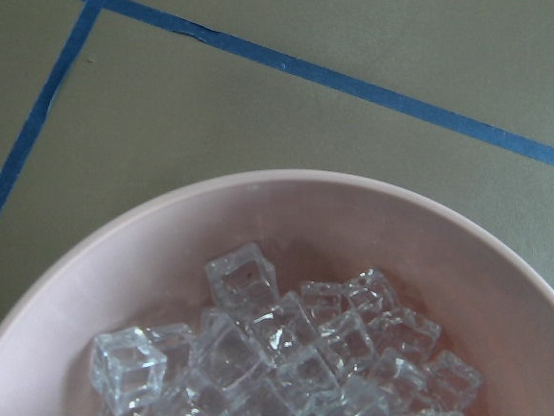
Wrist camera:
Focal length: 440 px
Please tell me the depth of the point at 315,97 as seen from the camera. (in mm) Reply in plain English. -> The distance from the camera to the point at 315,97 is 248 mm.
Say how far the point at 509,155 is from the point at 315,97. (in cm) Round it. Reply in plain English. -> The real-world distance between the point at 509,155 and the point at 315,97 is approximately 11 cm.
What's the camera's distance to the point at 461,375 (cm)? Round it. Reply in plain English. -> From where the picture was taken, the point at 461,375 is about 18 cm away.
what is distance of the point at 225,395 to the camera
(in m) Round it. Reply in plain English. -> The distance from the camera to the point at 225,395 is 0.18 m.
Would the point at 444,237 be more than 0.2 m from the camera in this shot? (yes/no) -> no
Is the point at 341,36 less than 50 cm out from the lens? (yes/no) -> yes
